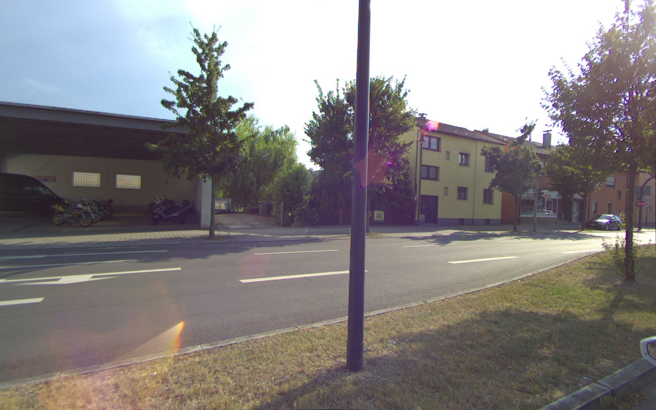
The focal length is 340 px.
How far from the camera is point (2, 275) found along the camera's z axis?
255 inches

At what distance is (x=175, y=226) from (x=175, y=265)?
1009cm

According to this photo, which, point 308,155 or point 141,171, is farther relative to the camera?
point 141,171

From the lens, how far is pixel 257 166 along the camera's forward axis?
1094 inches

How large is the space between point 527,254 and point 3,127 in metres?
23.5

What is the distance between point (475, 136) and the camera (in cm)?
2838

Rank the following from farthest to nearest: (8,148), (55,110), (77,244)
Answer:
(8,148), (55,110), (77,244)

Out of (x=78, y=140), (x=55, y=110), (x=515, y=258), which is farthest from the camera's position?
(x=78, y=140)

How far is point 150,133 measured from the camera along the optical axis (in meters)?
19.6

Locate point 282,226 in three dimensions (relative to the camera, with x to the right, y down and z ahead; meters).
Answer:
(-2.76, 1.03, 19.17)

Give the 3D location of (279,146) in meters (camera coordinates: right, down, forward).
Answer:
(-4.23, -4.90, 28.17)

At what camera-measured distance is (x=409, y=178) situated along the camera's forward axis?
25850 mm

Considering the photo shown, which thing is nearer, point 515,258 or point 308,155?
point 515,258

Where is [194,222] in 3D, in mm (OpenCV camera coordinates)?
(-7637, 820, 18869)

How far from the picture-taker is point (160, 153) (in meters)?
13.9

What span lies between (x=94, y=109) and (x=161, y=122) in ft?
13.2

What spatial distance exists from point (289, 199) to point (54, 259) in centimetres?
1590

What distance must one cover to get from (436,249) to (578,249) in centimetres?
578

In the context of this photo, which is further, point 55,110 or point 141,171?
point 141,171

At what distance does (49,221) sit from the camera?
17785mm

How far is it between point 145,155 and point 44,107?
16.5 m

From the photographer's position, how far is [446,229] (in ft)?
70.9

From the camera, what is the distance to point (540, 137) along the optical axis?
39.7 m
